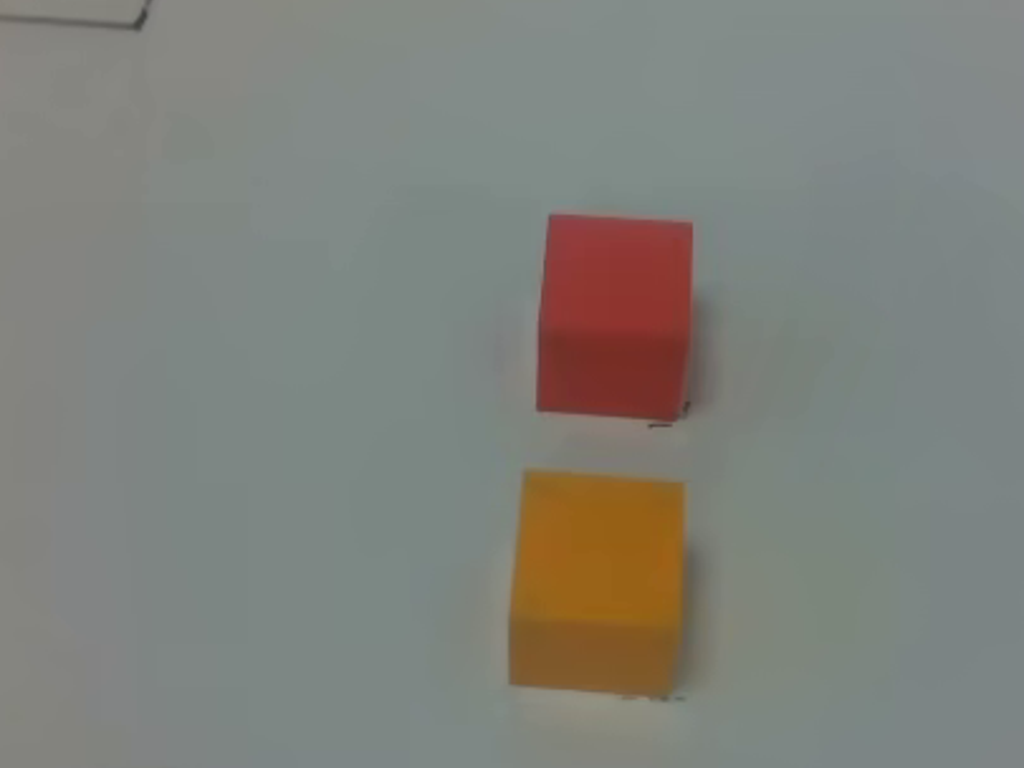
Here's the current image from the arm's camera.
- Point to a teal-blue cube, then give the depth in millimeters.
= Not in view
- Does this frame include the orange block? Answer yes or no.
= Yes
